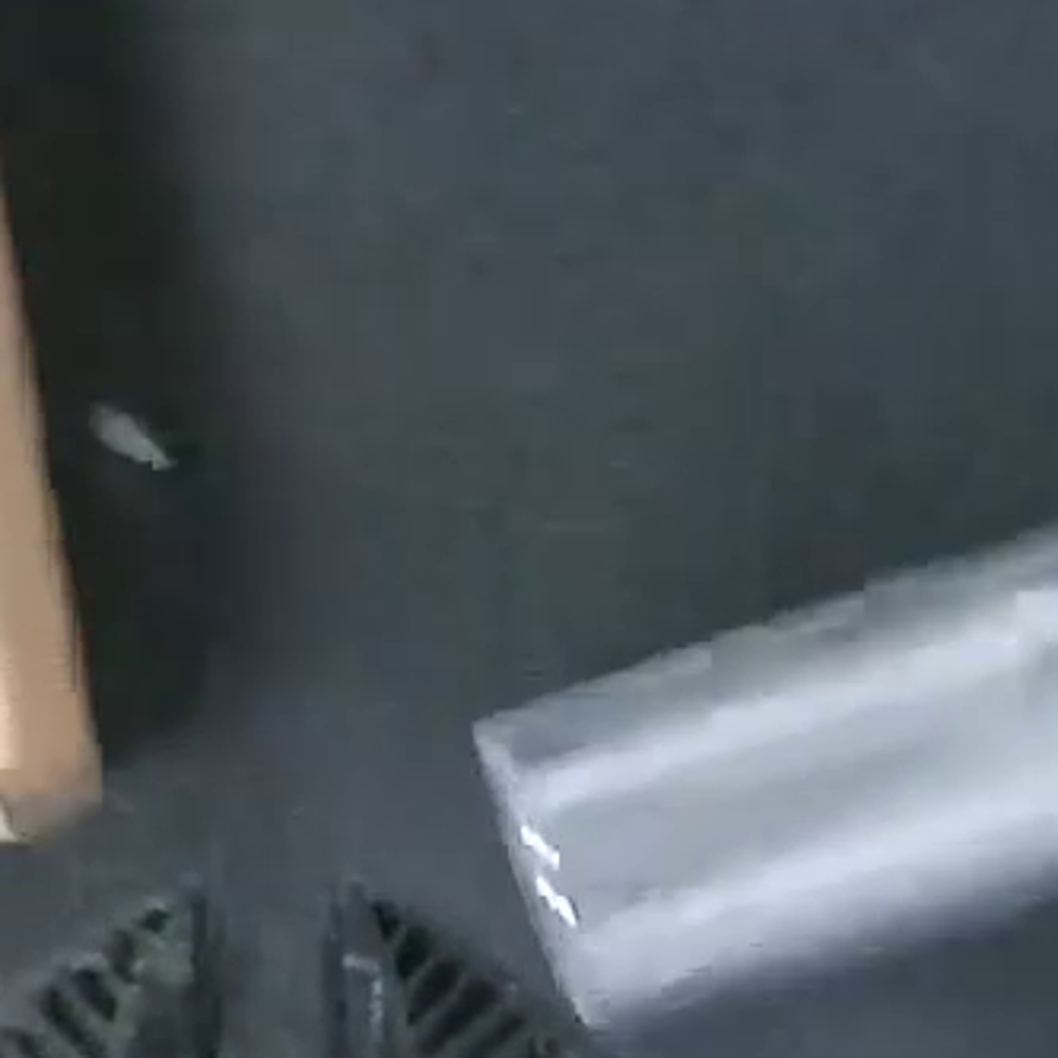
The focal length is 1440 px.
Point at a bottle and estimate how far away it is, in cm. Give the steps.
Location: (1015, 725)
Edge pixels: (892, 578), (995, 912)
Apparent span = √((995 - 892)² + (912 - 578)²) = 350 px
Real span ≈ 5.1 cm
Depth = focal length · real span / apparent span = 1440 · 5.1 / 350 = 21.0 cm
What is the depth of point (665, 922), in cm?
20.8
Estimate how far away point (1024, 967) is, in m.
0.212
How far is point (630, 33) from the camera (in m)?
0.207
